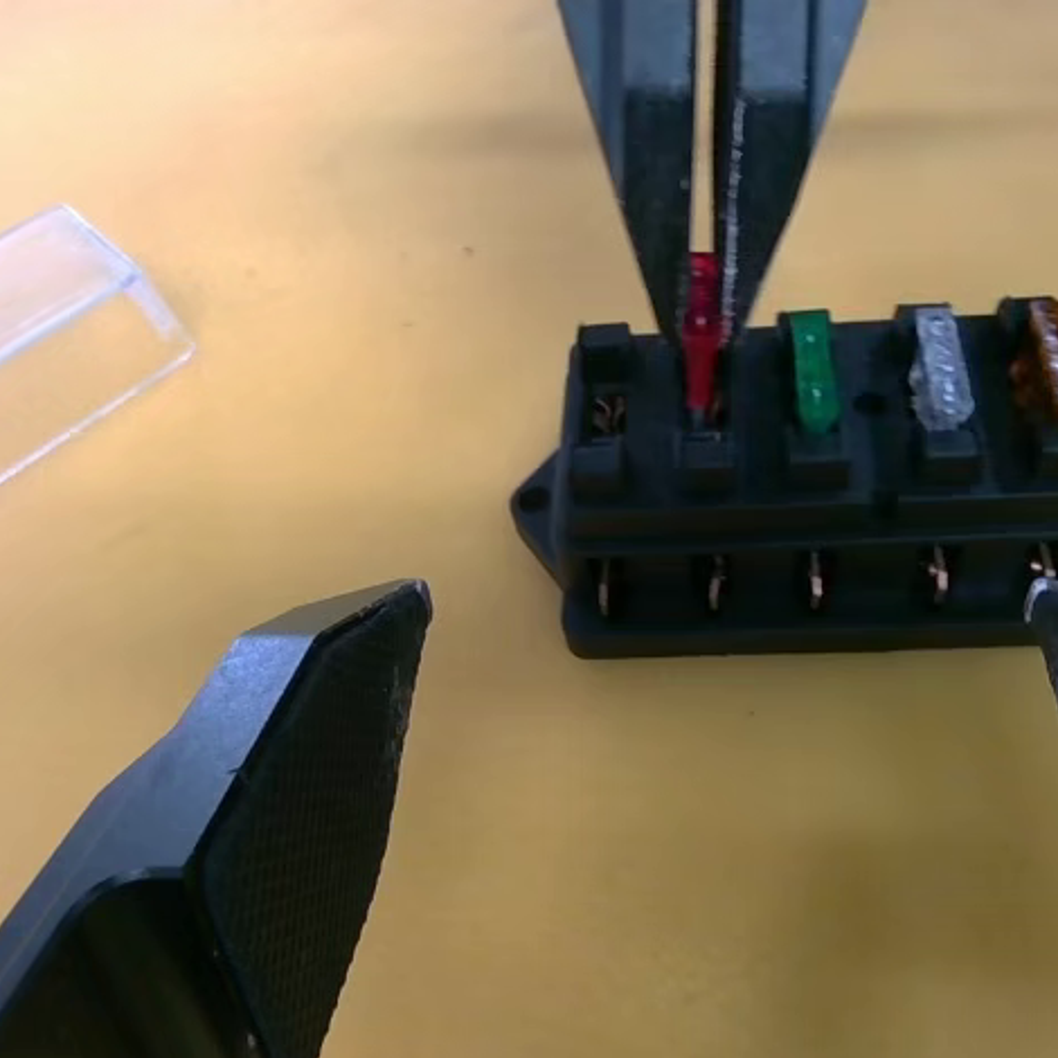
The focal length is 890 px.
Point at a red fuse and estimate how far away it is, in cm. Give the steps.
Location: (703, 336)
Edges: (702, 253), (702, 413)
Apparent size = 413 − 253 = 160 px
Actual size ≈ 2.2 cm
Distance = focal length × actual size ÷ apparent size = 890 × 2.2 ÷ 160 = 12.2 cm
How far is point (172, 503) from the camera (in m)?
0.18
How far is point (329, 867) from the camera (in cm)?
7.3
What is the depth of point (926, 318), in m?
0.13
